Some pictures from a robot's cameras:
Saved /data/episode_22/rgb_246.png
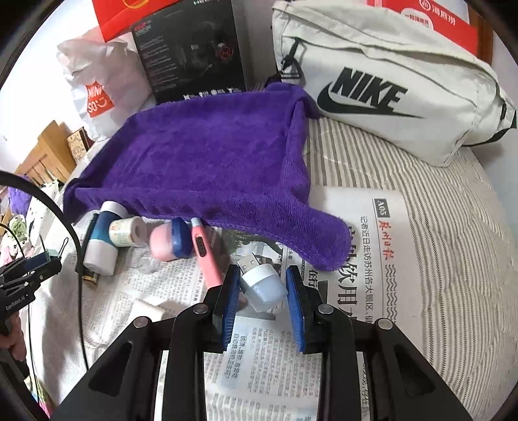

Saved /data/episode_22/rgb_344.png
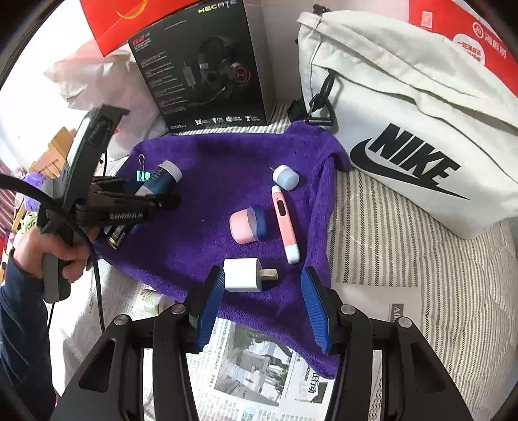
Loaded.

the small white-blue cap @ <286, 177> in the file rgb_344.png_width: 3 centimetres
